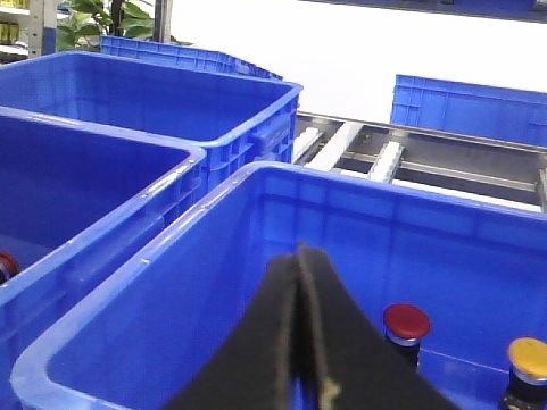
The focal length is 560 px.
The physical width of the red button at (x=406, y=319) comes out to 3.6 cm.
Between the box at (x=67, y=197) and the yellow button at (x=532, y=356), the nearer to the camera turns out to be the yellow button.
Ranking the red button at (x=406, y=319) and the blue crate at (x=464, y=108) by depth, the farther comes out as the blue crate.
